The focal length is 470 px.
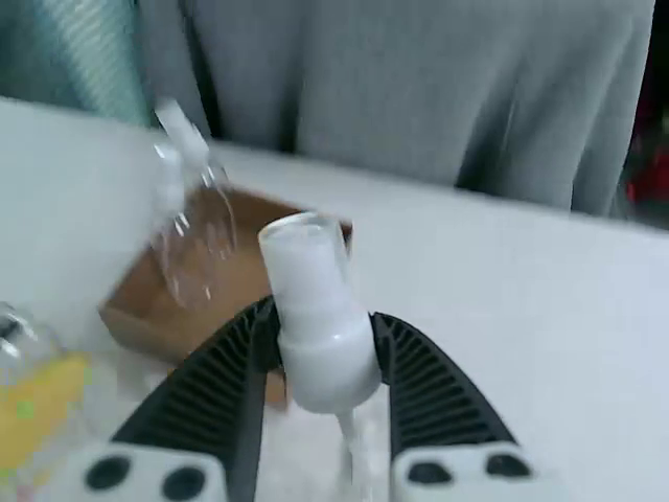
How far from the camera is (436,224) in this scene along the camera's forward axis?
1.571 feet

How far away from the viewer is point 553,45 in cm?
40.2

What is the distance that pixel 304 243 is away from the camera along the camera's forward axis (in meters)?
0.11

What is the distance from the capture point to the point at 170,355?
1.206ft

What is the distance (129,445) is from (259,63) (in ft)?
1.44

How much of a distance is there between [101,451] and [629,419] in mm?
403

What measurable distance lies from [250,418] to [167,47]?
487 mm

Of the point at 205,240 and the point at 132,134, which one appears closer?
the point at 205,240

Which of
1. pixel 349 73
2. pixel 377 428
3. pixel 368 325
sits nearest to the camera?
pixel 368 325

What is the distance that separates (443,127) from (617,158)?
0.19 metres

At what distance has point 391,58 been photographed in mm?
412

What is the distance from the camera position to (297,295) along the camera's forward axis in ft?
0.38

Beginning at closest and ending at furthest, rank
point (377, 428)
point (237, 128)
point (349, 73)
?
point (377, 428)
point (349, 73)
point (237, 128)

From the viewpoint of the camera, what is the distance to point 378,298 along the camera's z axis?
1.398ft

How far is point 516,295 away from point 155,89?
0.43 meters

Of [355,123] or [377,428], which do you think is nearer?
[377,428]

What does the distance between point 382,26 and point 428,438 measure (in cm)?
38.0

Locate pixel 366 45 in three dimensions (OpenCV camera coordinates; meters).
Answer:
(0.019, -0.178, 0.408)

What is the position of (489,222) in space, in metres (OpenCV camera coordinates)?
(0.149, -0.030, 0.483)

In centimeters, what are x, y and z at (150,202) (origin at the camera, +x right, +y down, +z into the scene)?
(-20.1, -5.1, 48.9)

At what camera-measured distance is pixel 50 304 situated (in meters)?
0.41

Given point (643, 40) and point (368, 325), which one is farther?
point (643, 40)

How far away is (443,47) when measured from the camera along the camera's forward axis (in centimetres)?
39.9
